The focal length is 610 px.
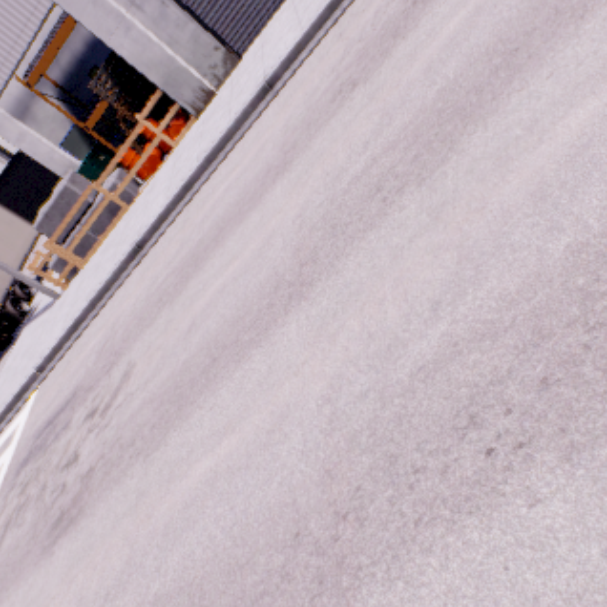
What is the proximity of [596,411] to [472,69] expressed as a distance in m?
4.78

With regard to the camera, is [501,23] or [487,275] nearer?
[487,275]

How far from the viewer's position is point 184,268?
39.1ft

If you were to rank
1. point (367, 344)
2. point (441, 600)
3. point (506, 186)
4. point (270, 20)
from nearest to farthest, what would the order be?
point (441, 600) → point (506, 186) → point (367, 344) → point (270, 20)

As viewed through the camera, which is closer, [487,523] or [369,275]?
[487,523]

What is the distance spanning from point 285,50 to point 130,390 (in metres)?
8.12

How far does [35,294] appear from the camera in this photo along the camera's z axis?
29124mm

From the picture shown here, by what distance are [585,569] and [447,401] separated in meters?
1.60

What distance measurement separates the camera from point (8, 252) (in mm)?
29879

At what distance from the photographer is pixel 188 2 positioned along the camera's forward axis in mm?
17496

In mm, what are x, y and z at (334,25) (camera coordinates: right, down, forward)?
(707, -5390, 12869)

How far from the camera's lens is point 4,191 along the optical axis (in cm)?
3281

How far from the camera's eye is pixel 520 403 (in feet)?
12.0

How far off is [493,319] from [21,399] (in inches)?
655

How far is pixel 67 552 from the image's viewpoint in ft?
28.0

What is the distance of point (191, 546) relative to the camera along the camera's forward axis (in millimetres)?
5888

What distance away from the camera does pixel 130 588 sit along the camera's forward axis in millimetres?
6418

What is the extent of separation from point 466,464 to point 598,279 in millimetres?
1431

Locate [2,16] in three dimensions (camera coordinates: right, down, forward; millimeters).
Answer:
(-10594, -10038, 24564)

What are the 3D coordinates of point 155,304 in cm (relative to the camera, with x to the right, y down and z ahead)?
(-278, 11, 1214)

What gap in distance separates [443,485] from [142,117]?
16.8 meters

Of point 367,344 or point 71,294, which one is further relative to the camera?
point 71,294

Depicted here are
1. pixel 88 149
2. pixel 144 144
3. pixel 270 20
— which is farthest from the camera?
pixel 88 149
